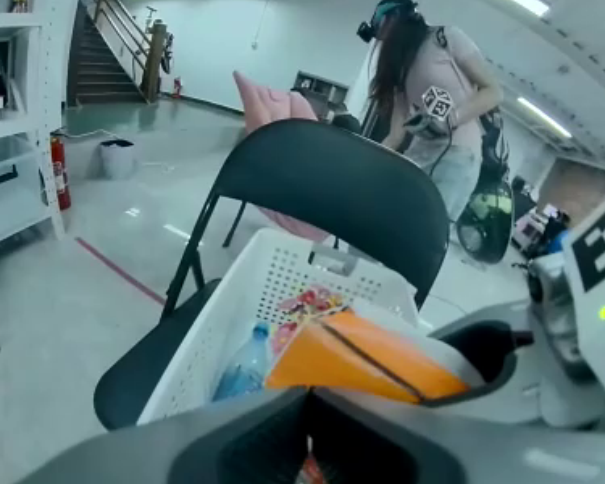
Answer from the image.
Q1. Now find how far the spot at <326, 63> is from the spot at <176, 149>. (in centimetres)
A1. It's about 269.7 centimeters.

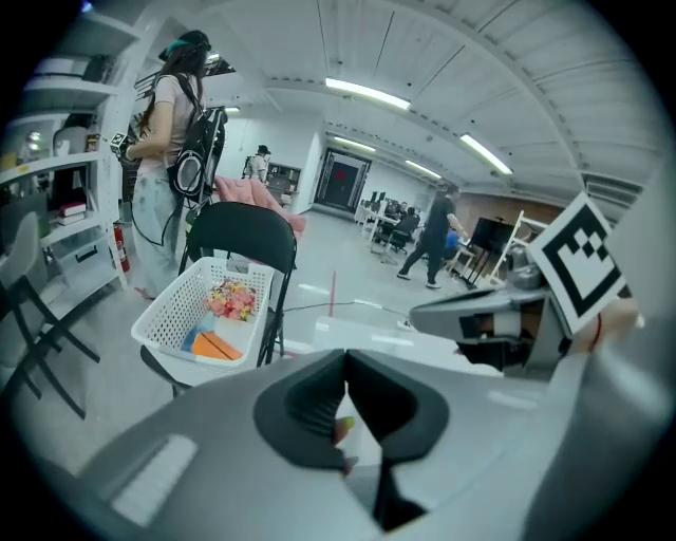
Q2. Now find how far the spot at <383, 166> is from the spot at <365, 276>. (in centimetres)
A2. It's about 425.4 centimeters.

